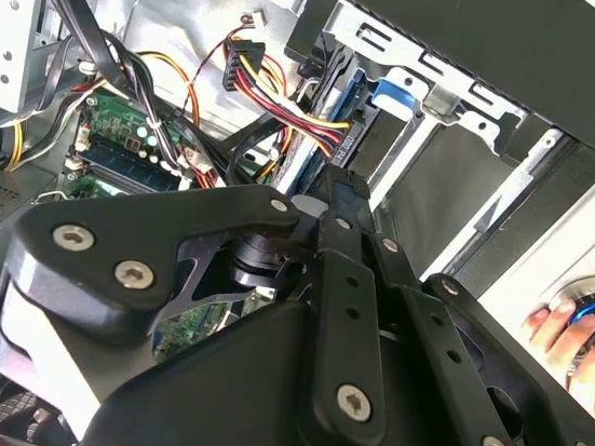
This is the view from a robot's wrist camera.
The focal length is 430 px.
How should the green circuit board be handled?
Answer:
Gently, by its edges, with power off
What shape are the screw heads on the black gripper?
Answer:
Round
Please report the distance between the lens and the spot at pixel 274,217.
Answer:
11.1 cm
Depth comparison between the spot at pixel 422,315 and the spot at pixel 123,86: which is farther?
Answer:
The spot at pixel 123,86
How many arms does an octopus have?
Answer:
An octopus has eight arms.
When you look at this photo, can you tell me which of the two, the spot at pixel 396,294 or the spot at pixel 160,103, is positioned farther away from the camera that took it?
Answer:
The spot at pixel 160,103
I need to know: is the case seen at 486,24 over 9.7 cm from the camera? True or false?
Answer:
True
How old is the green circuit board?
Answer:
I can't tell the circuit board's age from the photo.
